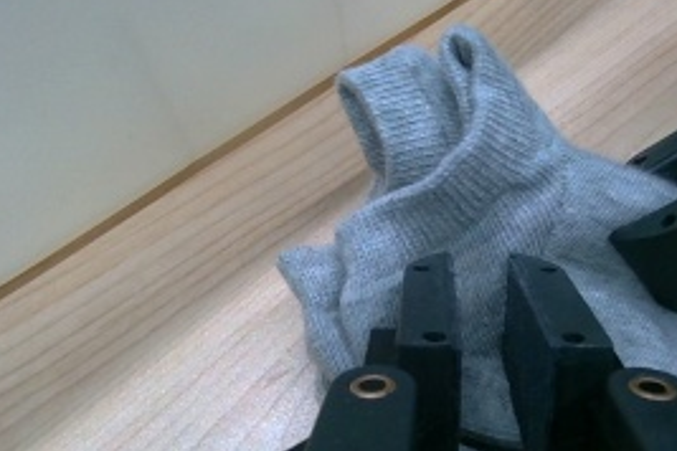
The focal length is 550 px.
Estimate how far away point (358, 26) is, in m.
0.167
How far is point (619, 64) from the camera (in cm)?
17.6
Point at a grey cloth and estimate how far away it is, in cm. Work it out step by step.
Pixel: (488, 191)
Edge pixels: (297, 295), (659, 178)
Apparent size = sqrt((659 - 297)**2 + (295 - 178)**2) = 380 px
Physical size ~ 6.9 cm
Depth = focal length * physical size / apparent size = 550 * 6.9 / 380 = 10.0 cm
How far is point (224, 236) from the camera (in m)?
0.143
